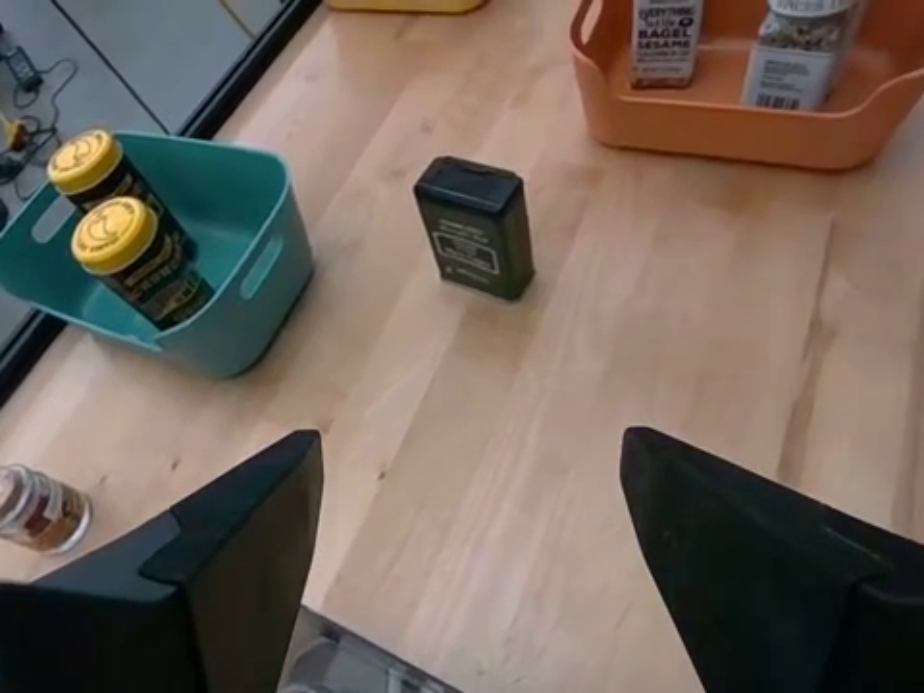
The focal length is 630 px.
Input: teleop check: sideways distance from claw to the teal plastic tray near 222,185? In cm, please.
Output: left 14.4
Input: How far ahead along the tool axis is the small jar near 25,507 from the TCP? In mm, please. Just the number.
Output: 201
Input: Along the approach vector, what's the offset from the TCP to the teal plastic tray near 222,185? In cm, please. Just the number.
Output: 36.7
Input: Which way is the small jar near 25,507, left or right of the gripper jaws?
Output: left
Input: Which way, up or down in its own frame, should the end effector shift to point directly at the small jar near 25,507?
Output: down
